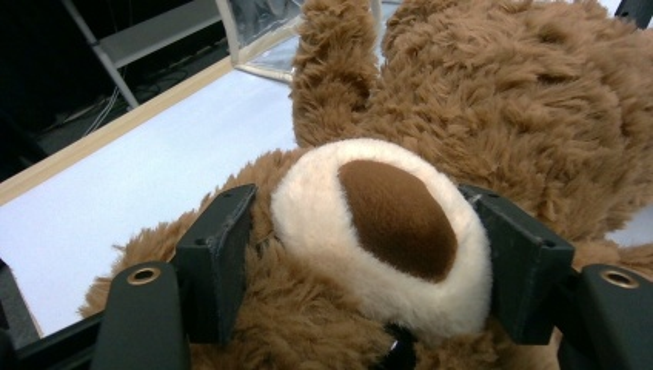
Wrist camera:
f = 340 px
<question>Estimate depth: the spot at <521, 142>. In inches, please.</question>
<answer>4.6in from the camera.</answer>
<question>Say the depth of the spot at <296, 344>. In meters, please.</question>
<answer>The depth is 0.076m.</answer>
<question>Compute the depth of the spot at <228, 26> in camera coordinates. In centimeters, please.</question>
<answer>I'd estimate 37.5cm.</answer>
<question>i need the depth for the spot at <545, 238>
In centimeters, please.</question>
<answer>Close to 6.9cm.</answer>
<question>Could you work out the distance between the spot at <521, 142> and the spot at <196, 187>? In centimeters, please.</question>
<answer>About 24.1cm apart.</answer>
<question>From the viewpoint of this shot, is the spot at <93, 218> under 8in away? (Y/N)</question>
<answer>N.</answer>
